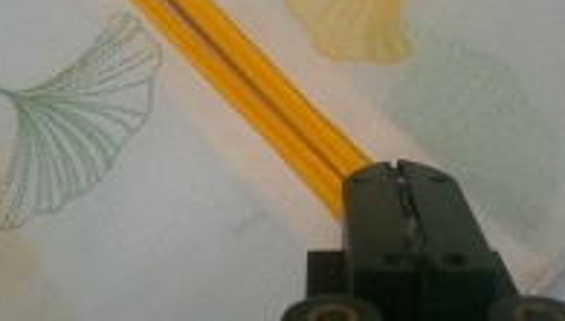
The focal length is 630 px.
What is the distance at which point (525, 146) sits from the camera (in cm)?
10.9

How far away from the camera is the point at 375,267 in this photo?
69 mm

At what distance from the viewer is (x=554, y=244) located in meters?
0.093

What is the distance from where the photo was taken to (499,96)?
113 millimetres

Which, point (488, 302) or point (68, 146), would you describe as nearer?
point (488, 302)

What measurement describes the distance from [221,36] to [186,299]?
2.29 inches

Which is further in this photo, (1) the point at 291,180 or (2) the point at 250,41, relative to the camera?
(2) the point at 250,41

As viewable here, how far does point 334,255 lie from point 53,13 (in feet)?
0.353

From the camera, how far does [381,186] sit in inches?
3.49

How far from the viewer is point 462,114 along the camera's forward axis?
0.115 meters

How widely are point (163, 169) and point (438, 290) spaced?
79 millimetres

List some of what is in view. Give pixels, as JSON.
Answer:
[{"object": "orange band", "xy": [207, 39]}]

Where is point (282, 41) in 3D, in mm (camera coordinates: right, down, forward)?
(0, -25, 134)

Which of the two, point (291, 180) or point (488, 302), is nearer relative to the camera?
point (488, 302)

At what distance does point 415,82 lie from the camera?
0.392ft

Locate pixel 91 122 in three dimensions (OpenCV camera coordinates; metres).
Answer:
(-0.041, -0.008, 0.143)

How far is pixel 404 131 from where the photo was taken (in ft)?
0.368

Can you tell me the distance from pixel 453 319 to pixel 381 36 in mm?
71
